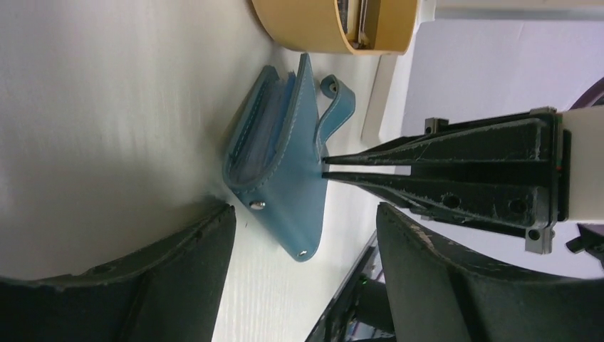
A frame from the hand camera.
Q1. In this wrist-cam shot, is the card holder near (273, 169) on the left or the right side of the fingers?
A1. Confirmed: left.

